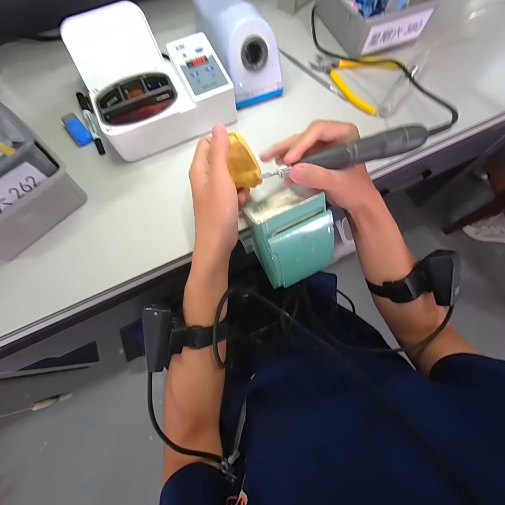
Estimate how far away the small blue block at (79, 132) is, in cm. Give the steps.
Edge pixels: (65, 115), (87, 145)
True size across the line of sight ≈ 5.9 cm
Size in pixels = √((87 - 65)² + (145 - 115)²) = 37 px
Focal length ≈ 240 px
Distance from the camera = focal length × true size / size in pixels = 240 × 5.9 / 37 = 38.3 cm
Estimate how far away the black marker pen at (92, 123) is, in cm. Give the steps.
Edge pixels: (80, 92), (102, 155)
True size across the line of sight ≈ 10.7 cm
Size in pixels = √((102 - 80)² + (155 - 92)²) = 67 px
Distance from the camera = focal length × true size / size in pixels = 240 × 10.7 / 67 = 38.3 cm
